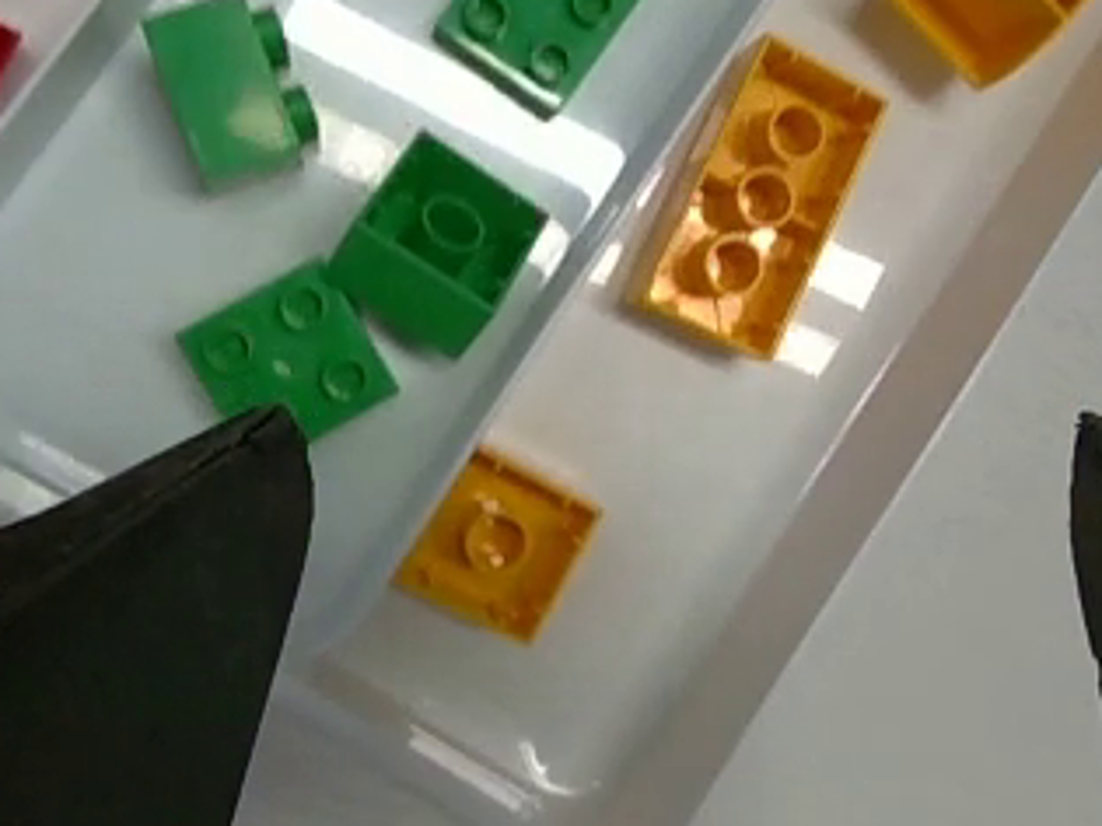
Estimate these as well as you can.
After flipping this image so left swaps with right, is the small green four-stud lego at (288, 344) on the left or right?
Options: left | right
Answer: right
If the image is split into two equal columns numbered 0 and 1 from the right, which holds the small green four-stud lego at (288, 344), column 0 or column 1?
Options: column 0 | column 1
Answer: column 1
